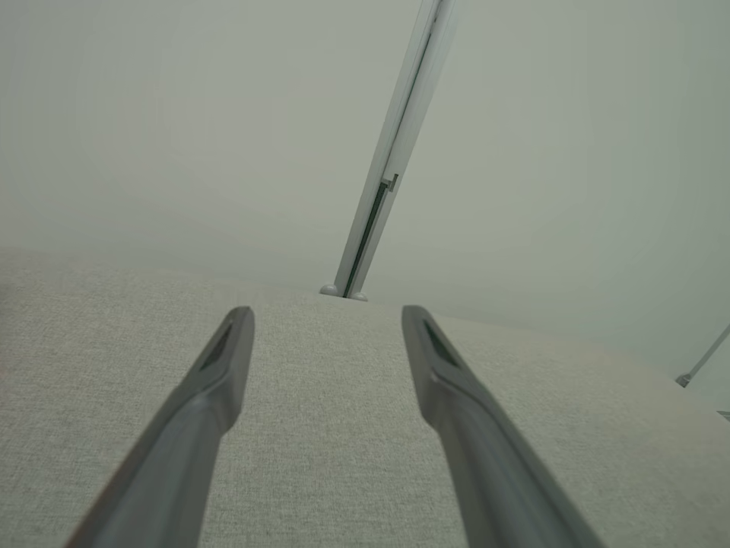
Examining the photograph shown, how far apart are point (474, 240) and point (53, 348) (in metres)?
0.75

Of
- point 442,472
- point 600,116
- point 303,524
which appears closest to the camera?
point 303,524

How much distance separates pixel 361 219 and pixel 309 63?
0.963ft

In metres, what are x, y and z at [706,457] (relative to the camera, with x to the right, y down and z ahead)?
(0.385, 0.206, 0.416)

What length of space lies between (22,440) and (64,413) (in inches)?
0.98

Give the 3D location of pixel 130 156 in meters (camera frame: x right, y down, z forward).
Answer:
(-0.405, -0.205, 0.615)

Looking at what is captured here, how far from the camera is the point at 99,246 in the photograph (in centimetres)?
66.4

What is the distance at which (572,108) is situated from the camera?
74.2 cm

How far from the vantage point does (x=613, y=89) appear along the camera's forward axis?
742 mm

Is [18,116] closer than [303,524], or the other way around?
[303,524]

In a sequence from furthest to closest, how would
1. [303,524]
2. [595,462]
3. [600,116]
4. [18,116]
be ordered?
1. [600,116]
2. [18,116]
3. [595,462]
4. [303,524]

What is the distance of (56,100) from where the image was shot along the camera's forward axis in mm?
554

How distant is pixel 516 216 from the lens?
0.82 m

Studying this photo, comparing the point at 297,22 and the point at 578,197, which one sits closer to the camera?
the point at 297,22

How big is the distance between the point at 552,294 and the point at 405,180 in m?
0.47

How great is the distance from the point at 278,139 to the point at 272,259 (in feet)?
0.77

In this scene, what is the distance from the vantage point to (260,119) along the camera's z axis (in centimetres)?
64.4

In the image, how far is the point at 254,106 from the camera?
0.63 metres

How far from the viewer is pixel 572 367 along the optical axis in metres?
0.52

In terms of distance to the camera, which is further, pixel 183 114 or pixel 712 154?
pixel 712 154

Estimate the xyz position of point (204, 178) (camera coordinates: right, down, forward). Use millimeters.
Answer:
(-290, -174, 660)

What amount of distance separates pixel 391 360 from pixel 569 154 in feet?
2.13

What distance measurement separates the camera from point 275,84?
62.5 centimetres
